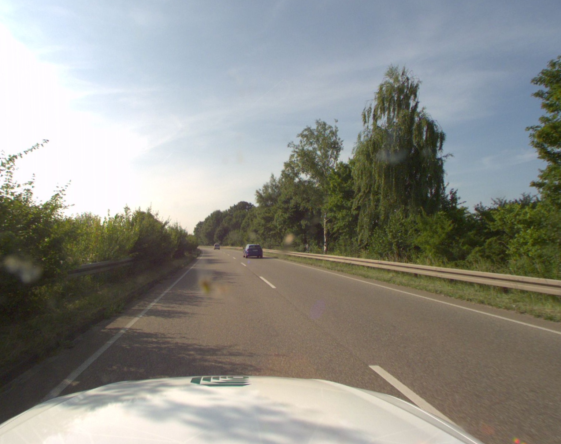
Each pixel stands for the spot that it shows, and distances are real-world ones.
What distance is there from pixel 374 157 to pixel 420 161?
273 cm

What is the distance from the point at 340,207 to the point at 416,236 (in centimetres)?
761

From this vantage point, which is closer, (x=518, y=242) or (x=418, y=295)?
(x=418, y=295)

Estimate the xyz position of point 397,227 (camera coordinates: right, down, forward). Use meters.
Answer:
(6.32, 0.40, 21.80)

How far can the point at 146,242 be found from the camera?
1473cm

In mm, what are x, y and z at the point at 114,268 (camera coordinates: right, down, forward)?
(-5746, 1584, 11314)

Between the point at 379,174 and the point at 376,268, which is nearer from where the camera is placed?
the point at 376,268

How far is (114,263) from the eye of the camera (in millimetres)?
11423

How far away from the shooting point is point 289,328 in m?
6.41

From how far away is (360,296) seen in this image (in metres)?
10.4

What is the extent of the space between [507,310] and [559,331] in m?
1.77

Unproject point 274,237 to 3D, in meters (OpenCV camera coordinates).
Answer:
(-1.49, 2.52, 58.16)

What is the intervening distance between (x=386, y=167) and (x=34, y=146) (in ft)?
65.3

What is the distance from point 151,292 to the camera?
36.1 ft

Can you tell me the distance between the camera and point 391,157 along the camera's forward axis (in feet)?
73.7

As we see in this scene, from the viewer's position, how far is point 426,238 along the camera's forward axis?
18467 millimetres

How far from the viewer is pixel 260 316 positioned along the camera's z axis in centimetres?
734

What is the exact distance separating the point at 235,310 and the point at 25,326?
14.2ft

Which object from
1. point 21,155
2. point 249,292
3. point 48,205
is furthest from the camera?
point 249,292

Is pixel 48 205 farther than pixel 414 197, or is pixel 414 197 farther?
pixel 414 197

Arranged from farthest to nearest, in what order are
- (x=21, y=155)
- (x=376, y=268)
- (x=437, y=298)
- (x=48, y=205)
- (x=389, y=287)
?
(x=376, y=268)
(x=389, y=287)
(x=437, y=298)
(x=48, y=205)
(x=21, y=155)

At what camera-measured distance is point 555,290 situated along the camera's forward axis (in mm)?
8250

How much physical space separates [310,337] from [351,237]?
31.0 meters
